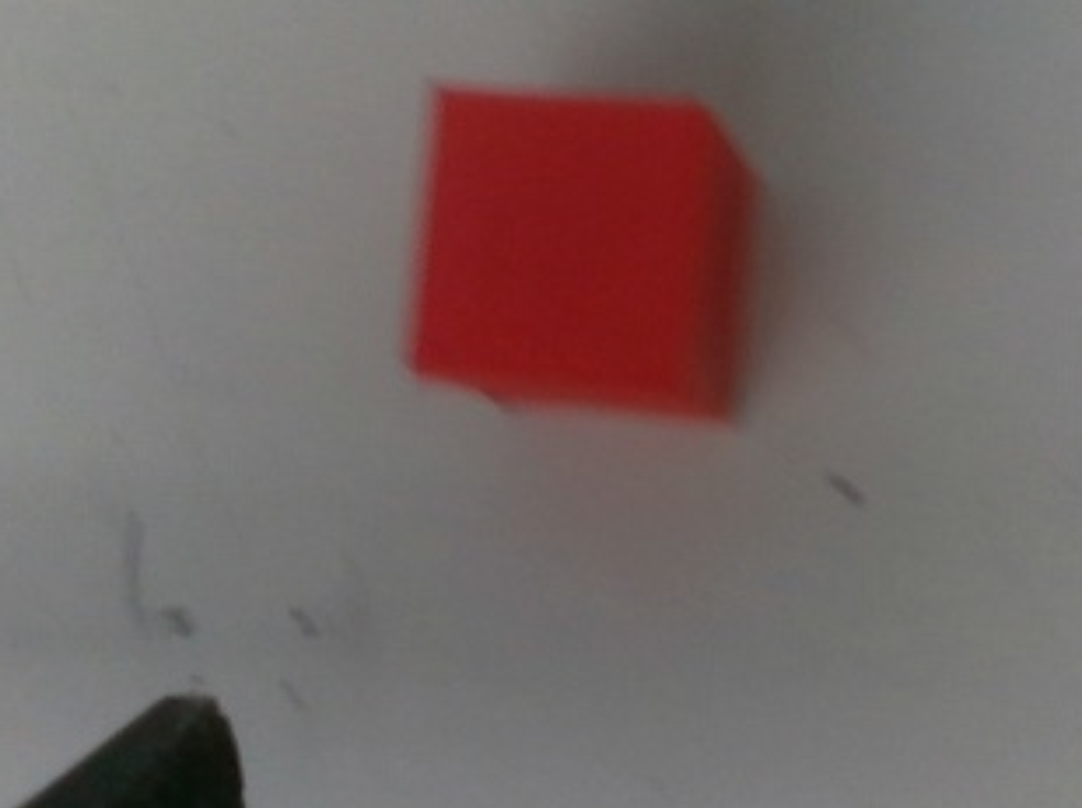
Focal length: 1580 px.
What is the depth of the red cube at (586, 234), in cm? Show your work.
Physical size ≈ 5.0 cm
Endpoints: (571, 399), (599, 100)
Apparent size = √((599 − 571)² + (399 − 100)²) = 300 px
Distance from the camera = focal length × physical size ÷ apparent size = 1580 × 5.0 ÷ 300 = 26.3 cm
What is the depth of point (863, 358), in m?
0.304
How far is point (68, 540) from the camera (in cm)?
34.0
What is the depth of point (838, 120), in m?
0.309
